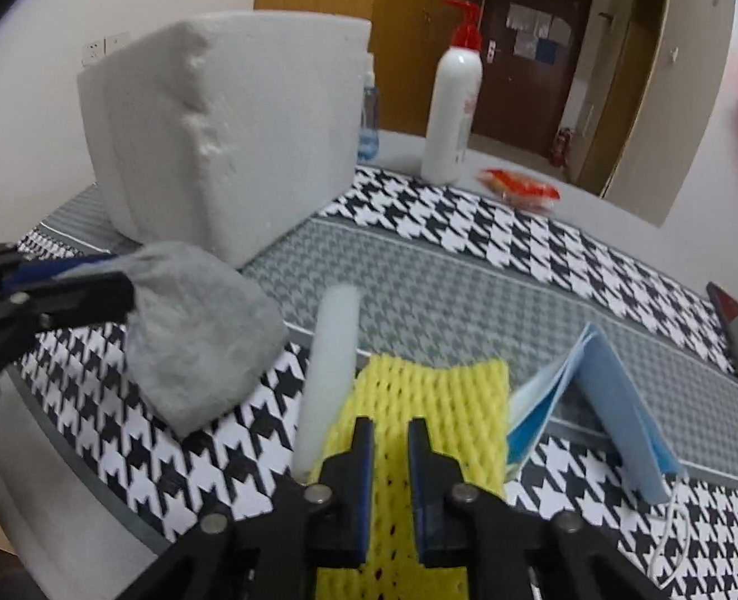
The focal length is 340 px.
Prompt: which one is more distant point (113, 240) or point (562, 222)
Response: point (562, 222)

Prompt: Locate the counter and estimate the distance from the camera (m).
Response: (445, 305), 0.21 meters

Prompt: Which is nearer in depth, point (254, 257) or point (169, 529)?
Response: point (169, 529)

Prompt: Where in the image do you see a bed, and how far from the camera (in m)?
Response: Not found.

